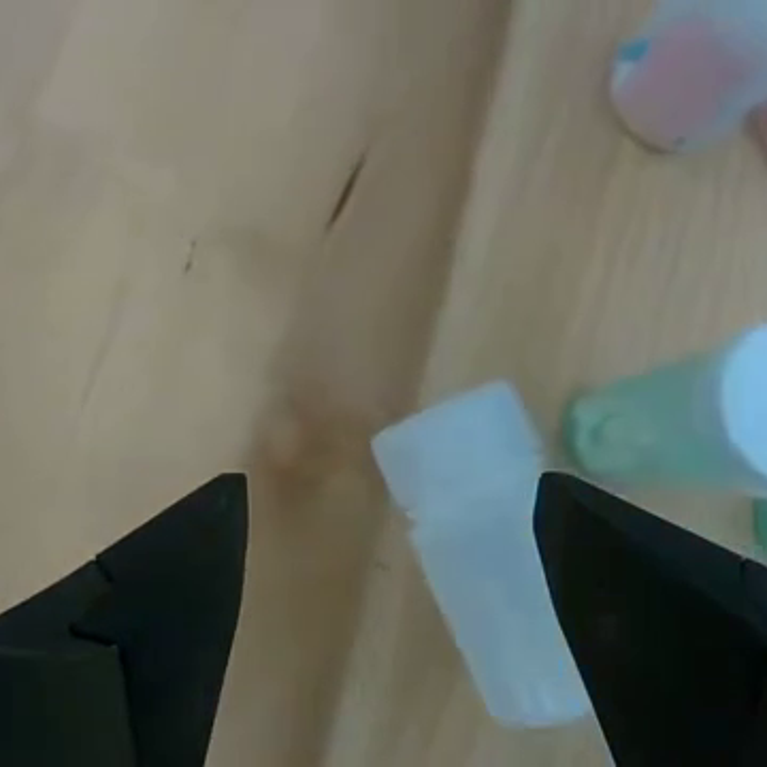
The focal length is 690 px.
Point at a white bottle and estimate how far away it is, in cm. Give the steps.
Location: (459, 457)
Opposite edges: (440, 406), (571, 718)
Span in pixels = sqrt((571 - 440)**2 + (718 - 406)**2) = 338 px
Physical span ~ 7.3 cm
Depth = focal length * physical span / span in pixels = 690 * 7.3 / 338 = 14.9 cm
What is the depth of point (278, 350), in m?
0.208
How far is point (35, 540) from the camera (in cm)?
19.5
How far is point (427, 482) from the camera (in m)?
0.156
